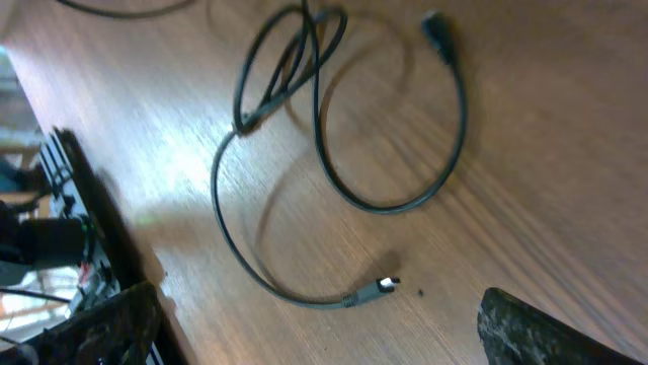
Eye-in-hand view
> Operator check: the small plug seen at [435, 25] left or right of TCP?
right
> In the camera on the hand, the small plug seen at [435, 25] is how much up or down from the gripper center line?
76 mm up
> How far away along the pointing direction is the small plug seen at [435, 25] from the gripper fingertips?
roughly 204 mm
